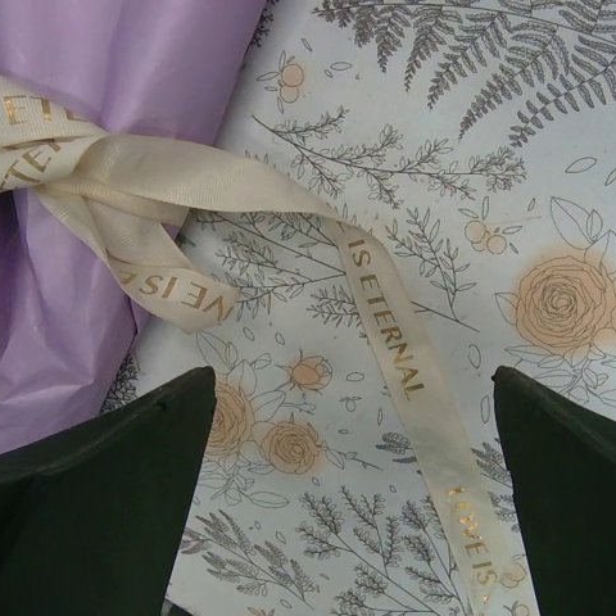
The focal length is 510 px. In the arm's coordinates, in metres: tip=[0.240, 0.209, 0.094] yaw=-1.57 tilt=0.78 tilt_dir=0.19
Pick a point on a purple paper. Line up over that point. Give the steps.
Purple paper: at (44, 324)
Where the gripper would land: (386, 337)
Offset right in the picture: about -0.133 m
Offset up in the picture: about 0.008 m
Picture right, in the arm's axes = (cos(yaw), sin(yaw)) = (cos(-1.57), sin(-1.57)) = (0.001, -1.000)
Picture up, in the arm's axes = (-sin(yaw), cos(yaw)) = (1.000, 0.001)
Move = offset right * picture right + offset up * picture up = -0.133 * (0.001, -1.000) + 0.008 * (1.000, 0.001) = (0.008, 0.133) m
New position = tip + move = (0.240, 0.209) + (0.008, 0.133) = (0.248, 0.342) m
Distance to move = sqrt(0.008^2 + 0.133^2) = 0.133 m
Lined up before moving (within 0.02 m)? 0.133 >= 0.02, so no
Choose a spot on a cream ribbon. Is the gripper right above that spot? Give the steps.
Cream ribbon: at (113, 186)
Where the gripper would land: (386, 337)
Offset right in the picture: about -0.092 m
Offset up in the picture: about 0.061 m
Picture right, in the arm's axes = (cos(yaw), sin(yaw)) = (cos(-1.57), sin(-1.57)) = (0.001, -1.000)
Picture up, in the arm's axes = (-sin(yaw), cos(yaw)) = (1.000, 0.001)
Move = offset right * picture right + offset up * picture up = -0.092 * (0.001, -1.000) + 0.061 * (1.000, 0.001) = (0.061, 0.092) m
New position = tip + move = (0.240, 0.209) + (0.061, 0.092) = (0.301, 0.301) m
Distance to move = sqrt(0.061^2 + 0.092^2) = 0.110 m
Lined up (within 0.02 m)? 0.110 >= 0.02, so no
